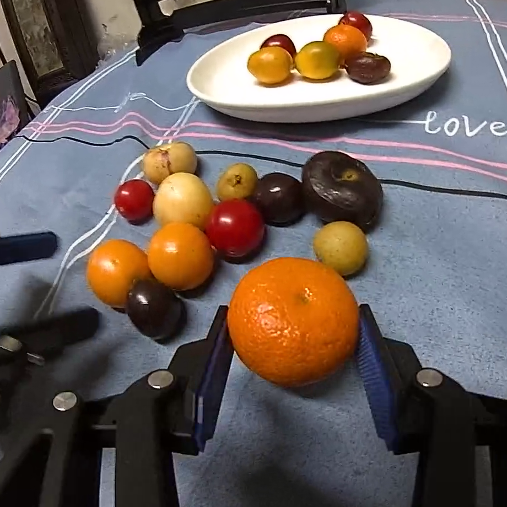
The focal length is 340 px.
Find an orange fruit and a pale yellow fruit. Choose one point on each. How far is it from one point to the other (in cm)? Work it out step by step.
Orange fruit: at (293, 312), depth ≈ 10.1 cm
Pale yellow fruit: at (339, 245), depth ≈ 15.4 cm
Difference across the image ≈ 2.7 cm
Depth difference = 15.4 − 10.1 = 5.3 cm
Distance = √(difference across the image² + depth difference²) = √(2.7² + 5.3²) = 5.9 cm
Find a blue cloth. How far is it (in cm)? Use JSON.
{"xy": [296, 494], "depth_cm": 9.9}
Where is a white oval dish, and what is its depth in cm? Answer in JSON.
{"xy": [219, 79], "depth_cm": 32.6}
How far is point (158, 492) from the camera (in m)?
0.04
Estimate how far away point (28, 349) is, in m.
0.10
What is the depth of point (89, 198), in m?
0.25
